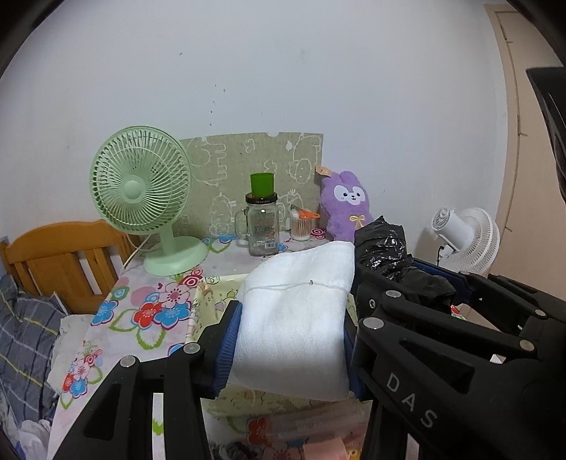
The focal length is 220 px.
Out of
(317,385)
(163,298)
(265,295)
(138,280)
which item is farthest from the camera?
(138,280)

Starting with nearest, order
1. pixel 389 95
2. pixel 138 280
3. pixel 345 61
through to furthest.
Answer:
pixel 138 280 → pixel 345 61 → pixel 389 95

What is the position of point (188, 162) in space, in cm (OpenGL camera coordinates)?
(-17.0, 12.5, -36.8)

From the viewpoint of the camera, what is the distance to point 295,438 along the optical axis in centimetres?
14.9

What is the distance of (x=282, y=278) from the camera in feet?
0.387

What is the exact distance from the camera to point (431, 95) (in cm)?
56.3

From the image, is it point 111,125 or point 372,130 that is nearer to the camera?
point 111,125

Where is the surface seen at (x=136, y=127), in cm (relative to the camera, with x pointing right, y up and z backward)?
(-25.4, 18.5, -29.8)

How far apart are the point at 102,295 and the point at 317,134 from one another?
2.986 feet

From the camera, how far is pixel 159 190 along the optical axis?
1.144 ft

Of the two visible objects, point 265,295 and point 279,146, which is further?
point 279,146

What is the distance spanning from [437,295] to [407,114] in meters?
0.742

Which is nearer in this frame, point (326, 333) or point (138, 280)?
point (326, 333)

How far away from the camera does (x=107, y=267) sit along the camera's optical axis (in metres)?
0.563

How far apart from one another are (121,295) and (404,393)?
510 millimetres

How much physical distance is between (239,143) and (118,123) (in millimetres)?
367

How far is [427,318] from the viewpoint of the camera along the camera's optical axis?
0.209 feet

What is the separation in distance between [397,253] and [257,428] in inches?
9.07

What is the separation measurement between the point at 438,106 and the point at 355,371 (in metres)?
0.915

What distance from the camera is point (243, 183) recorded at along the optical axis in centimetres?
59.9

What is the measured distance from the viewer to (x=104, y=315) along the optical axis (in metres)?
0.311

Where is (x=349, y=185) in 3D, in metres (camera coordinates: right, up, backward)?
(0.182, 0.122, -0.585)

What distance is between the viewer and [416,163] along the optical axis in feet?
2.174
